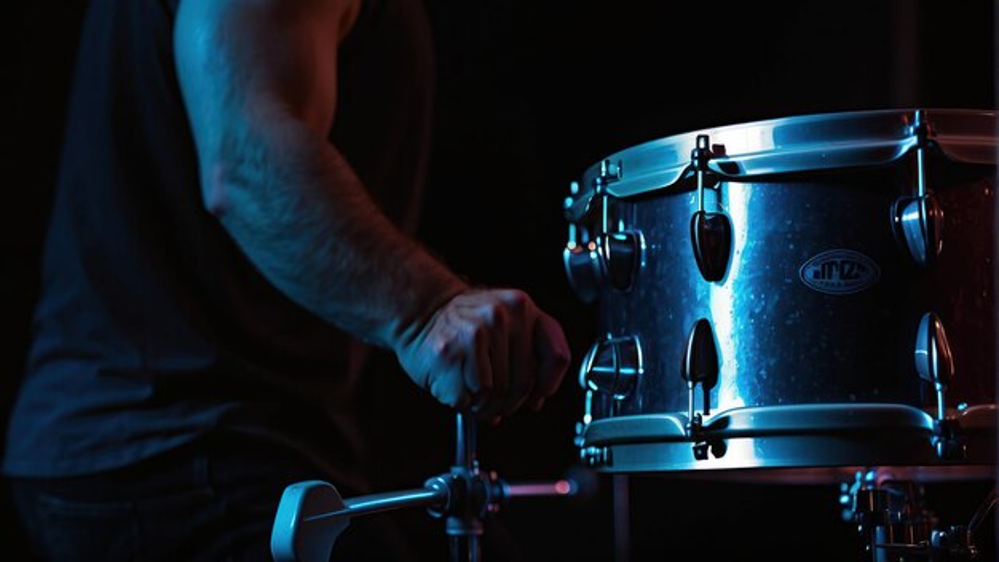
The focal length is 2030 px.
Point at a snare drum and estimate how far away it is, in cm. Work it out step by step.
Pixel: (793, 294)
Endpoints: (599, 326), (995, 259)
Size in pixels = √((995 − 599)² + (326 − 259)²) = 402 px
Physical size ≈ 22.1 cm
Depth = focal length × physical size / size in pixels = 2030 × 22.1 / 402 = 111.6 cm
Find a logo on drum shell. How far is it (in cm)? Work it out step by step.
Pixel: (840, 272)
Endpoints: (798, 273), (880, 272)
Size in pixels = √((880 − 798)² + (273 − 272)²) = 82 px
Physical size ≈ 4.5 cm
Depth = focal length × physical size / size in pixels = 2030 × 4.5 / 82 = 111.4 cm
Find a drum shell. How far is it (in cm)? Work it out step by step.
Pixel: (797, 315)
Endpoints: (599, 308), (991, 277)
Size in pixels = √((991 − 599)² + (308 − 277)²) = 393 px
Physical size ≈ 21.7 cm
Depth = focal length × physical size / size in pixels = 2030 × 21.7 / 393 = 112.1 cm
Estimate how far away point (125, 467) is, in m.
1.273
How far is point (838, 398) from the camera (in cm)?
110.2
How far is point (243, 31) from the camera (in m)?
1.244
